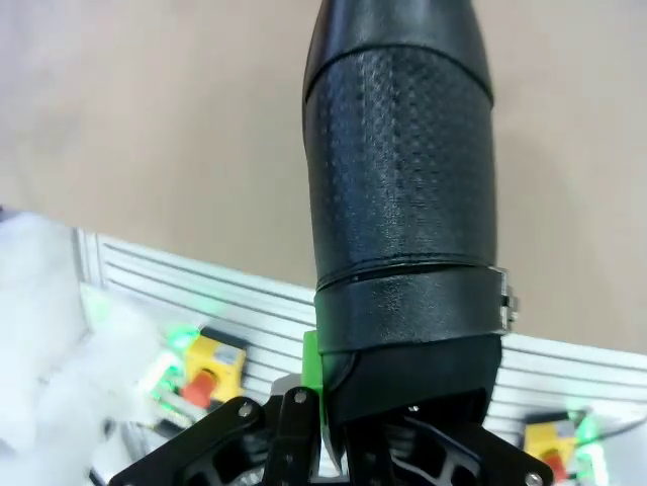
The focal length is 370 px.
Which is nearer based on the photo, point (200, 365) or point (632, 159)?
point (632, 159)

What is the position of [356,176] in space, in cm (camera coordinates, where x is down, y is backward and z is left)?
(-2.1, -10.3, -0.9)

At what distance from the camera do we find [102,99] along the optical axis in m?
0.252

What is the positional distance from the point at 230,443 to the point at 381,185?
0.084 m

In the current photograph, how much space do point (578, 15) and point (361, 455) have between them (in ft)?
0.862

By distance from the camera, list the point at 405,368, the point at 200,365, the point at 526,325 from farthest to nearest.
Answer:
1. the point at 200,365
2. the point at 526,325
3. the point at 405,368

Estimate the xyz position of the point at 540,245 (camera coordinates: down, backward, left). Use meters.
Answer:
(-0.002, -0.220, -0.147)

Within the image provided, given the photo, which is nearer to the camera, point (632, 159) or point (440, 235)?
point (440, 235)

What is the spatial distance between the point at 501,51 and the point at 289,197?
0.562 ft

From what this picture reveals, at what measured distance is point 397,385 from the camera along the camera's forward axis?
0.095 meters

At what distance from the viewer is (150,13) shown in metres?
0.217

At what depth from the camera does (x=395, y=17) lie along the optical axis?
0.099 m

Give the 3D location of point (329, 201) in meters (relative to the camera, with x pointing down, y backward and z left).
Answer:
(-0.014, -0.109, -0.001)

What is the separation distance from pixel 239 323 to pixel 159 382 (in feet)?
0.511

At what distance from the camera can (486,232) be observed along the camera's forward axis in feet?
0.347

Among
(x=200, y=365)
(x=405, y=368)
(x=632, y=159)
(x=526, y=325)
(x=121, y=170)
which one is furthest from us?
(x=200, y=365)

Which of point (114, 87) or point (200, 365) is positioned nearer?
point (114, 87)

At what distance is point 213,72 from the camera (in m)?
0.227

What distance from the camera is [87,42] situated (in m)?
0.235

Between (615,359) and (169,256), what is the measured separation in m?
0.633

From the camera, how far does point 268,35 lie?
21.0cm

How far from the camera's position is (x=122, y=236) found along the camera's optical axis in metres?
0.298

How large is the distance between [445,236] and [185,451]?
9.2 cm
